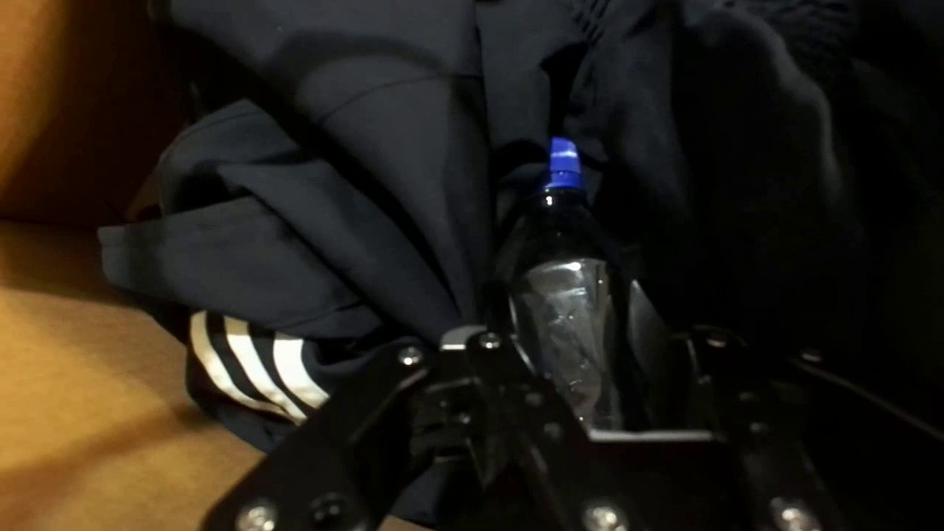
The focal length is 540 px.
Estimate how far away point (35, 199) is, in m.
0.25
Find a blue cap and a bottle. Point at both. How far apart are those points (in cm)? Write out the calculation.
Blue cap: pixel (565, 157), depth ≈ 18.5 cm
Bottle: pixel (558, 271), depth ≈ 16.0 cm
Offset across the image ≈ 3.9 cm
Depth offset = 18.5 - 16.0 = 2.5 cm
Distance = sqrt(offset across the image^2 + depth offset^2) = sqrt(3.9^2 + 2.5^2) = 4.6 cm
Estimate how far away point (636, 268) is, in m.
0.18
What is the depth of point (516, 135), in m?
0.18
